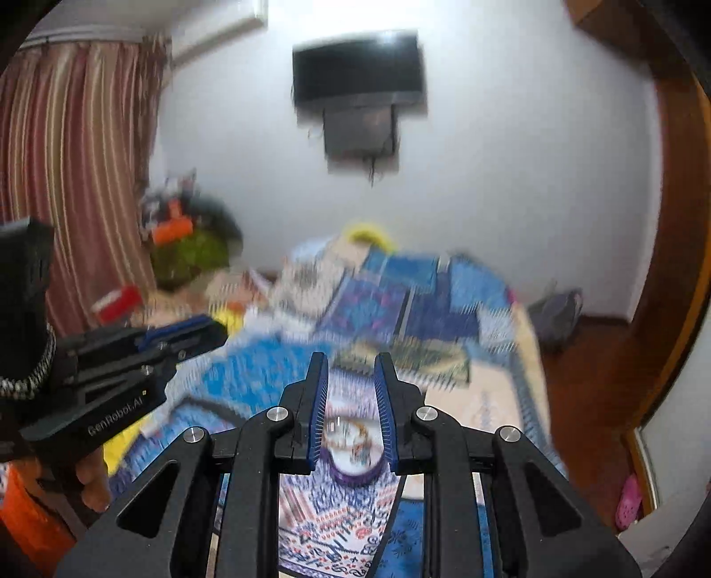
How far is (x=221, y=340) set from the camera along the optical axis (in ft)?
0.56

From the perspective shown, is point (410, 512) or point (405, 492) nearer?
point (410, 512)

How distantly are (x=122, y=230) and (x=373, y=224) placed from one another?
1.76m

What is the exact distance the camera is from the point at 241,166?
65.01 inches

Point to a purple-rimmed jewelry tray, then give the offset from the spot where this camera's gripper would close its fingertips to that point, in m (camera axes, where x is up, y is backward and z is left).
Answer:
(353,463), offset (-0.161, -0.148, -0.008)

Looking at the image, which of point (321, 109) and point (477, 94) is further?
point (321, 109)

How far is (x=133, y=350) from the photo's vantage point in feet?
0.46

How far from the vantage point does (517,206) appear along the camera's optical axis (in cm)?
129.9

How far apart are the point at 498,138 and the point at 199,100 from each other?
6.810 ft

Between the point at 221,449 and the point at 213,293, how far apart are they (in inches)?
50.54

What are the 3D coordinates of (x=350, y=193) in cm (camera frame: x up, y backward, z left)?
(59.5, -155.9, -2.3)

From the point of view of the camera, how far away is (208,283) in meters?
1.27

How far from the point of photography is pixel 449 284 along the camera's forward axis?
833 mm

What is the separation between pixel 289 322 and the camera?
0.70m

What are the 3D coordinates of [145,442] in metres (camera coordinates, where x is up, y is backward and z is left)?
(-0.252, -0.322, 0.343)

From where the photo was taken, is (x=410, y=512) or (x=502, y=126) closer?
(x=410, y=512)

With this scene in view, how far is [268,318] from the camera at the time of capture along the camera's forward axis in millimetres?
747

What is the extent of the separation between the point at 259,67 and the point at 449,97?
1.22 meters

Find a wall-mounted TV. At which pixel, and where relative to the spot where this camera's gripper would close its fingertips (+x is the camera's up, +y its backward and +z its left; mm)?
[358,67], offset (1272, -992, -64)

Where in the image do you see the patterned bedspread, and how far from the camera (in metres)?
(382,311), 0.733 metres
